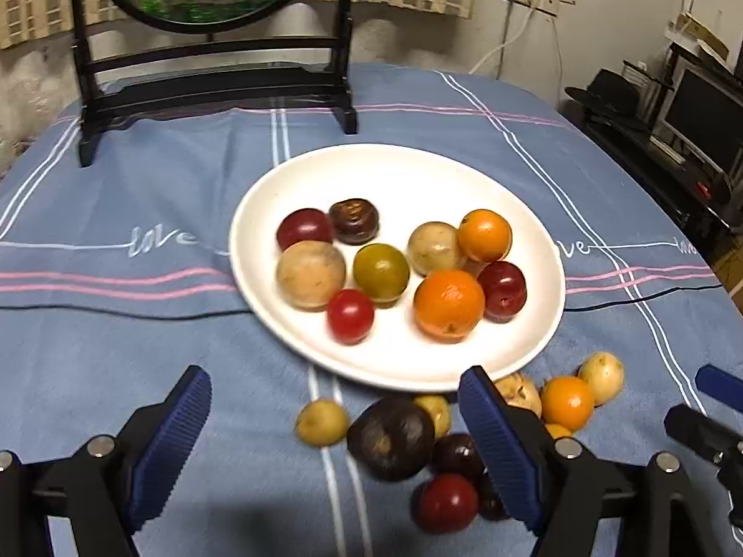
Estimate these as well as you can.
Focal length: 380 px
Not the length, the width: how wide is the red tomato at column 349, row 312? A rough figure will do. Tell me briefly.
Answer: Probably around 28 millimetres.
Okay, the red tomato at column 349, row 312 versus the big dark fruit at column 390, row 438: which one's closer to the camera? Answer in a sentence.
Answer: That would be the big dark fruit.
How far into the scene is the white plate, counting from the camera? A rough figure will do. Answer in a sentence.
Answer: I'd estimate 356 millimetres.
